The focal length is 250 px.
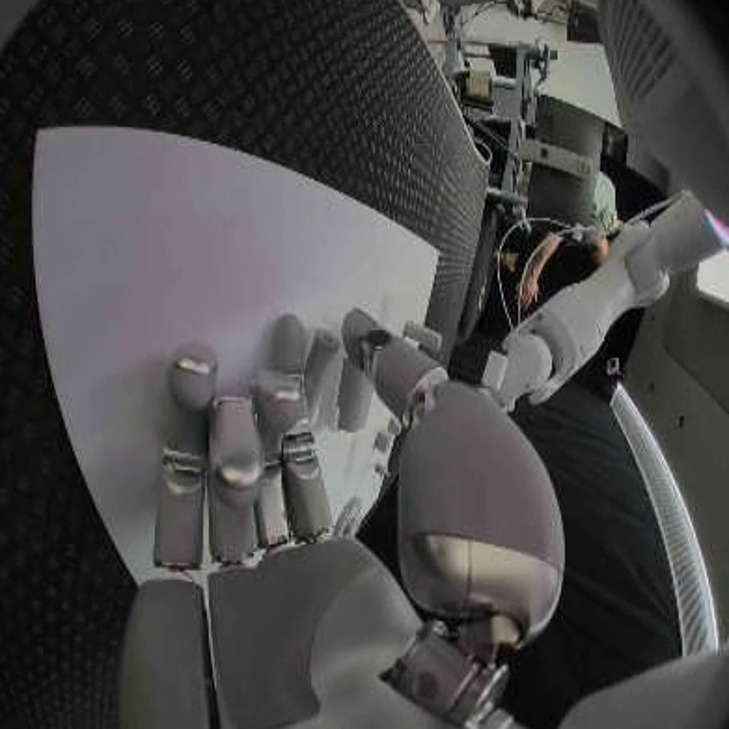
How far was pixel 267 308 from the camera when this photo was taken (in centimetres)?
12.0

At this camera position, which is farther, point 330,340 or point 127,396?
point 330,340

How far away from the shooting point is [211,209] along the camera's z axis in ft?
0.27

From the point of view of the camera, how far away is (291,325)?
0.13 meters

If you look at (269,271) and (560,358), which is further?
(560,358)

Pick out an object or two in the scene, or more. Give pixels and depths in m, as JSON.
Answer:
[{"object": "board", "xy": [155, 226], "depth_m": 0.064}]

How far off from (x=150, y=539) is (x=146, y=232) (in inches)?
4.51

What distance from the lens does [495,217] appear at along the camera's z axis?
124.2cm

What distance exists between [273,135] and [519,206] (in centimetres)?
126.1

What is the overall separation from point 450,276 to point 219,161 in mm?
446

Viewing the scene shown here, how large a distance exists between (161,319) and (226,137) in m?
0.06

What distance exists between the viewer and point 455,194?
0.36 metres

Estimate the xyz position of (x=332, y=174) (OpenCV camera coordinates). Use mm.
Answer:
(-17, -91, 135)

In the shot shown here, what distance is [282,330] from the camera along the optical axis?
0.432 ft

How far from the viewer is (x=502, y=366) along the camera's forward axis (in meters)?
0.39

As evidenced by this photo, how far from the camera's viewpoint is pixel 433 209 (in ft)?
0.96

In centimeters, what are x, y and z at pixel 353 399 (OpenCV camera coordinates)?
(-0.8, 2.0, 17.7)

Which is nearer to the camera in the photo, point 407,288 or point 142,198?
point 142,198
